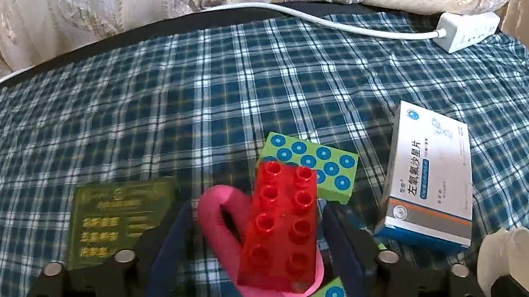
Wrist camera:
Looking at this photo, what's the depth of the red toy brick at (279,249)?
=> 0.100 m
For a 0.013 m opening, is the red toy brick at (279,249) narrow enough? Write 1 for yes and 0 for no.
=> 0
